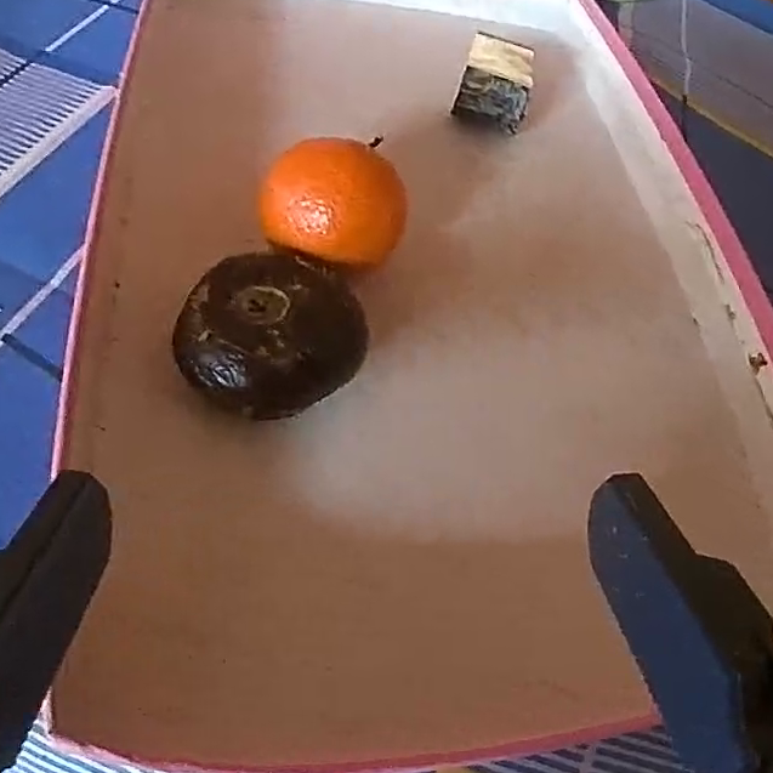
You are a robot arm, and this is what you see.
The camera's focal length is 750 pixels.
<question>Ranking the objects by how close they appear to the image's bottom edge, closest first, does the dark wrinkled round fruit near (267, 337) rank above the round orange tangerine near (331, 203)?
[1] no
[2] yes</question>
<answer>[2] yes</answer>
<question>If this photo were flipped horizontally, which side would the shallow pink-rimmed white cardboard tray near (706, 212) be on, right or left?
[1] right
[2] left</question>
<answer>[2] left</answer>
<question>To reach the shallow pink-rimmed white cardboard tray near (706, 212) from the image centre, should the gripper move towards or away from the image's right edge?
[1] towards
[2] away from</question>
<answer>[1] towards</answer>
